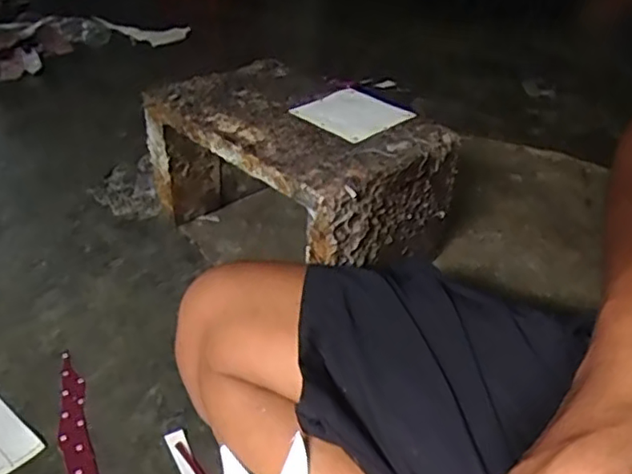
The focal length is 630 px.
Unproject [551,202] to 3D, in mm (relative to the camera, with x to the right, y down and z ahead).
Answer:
(335, -49, 890)

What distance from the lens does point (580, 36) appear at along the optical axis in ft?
4.458

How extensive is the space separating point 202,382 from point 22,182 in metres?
0.550

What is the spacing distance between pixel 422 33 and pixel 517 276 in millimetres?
961

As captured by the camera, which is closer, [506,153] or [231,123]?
[231,123]

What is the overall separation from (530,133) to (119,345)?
797 mm

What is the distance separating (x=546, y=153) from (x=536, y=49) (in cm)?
49.9

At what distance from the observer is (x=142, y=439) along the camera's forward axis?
54.7 cm

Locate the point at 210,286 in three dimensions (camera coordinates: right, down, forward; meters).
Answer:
(-0.085, 0.040, 0.504)

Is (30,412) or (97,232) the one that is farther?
(97,232)

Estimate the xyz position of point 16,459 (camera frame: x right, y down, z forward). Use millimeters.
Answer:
(-250, 185, 524)

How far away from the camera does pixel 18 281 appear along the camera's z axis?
71.4 cm

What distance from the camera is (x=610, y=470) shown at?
0.777 ft

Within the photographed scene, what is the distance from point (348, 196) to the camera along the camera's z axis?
570 mm

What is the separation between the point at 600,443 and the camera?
248 mm

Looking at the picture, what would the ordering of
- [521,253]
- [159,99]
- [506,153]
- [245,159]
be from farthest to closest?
[506,153], [521,253], [159,99], [245,159]

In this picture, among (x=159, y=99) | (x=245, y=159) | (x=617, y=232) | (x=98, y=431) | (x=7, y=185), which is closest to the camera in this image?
(x=617, y=232)

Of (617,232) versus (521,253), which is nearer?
(617,232)

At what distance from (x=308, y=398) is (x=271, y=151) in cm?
29.9

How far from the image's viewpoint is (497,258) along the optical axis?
0.786 meters

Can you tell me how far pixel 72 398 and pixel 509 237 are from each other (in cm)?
55.7

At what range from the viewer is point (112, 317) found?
2.208 ft

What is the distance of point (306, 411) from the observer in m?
0.403
